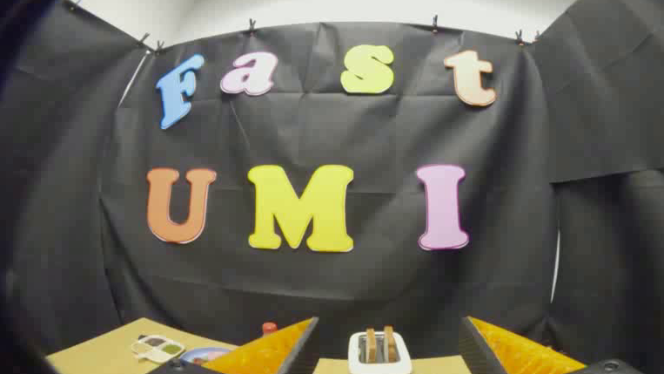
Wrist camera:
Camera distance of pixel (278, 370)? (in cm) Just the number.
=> 9
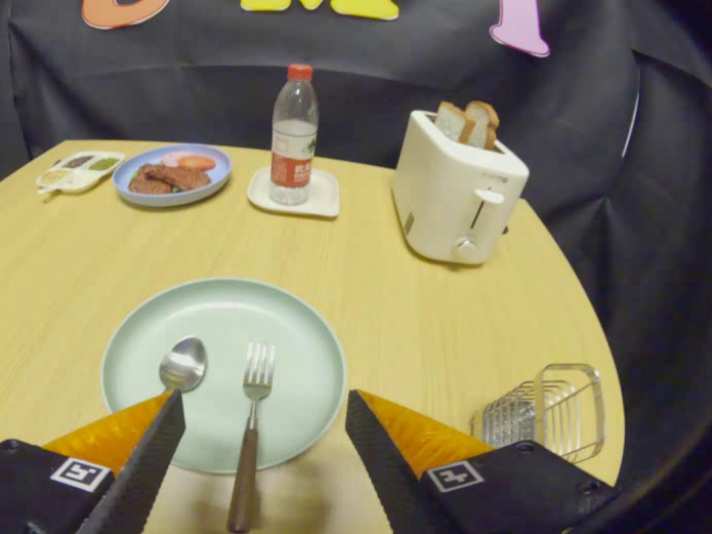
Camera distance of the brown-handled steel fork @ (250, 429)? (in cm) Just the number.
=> 21
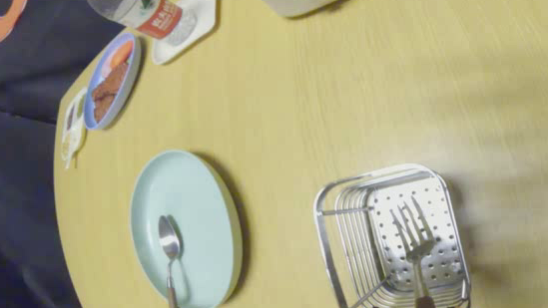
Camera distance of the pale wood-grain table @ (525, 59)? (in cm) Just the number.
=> 21
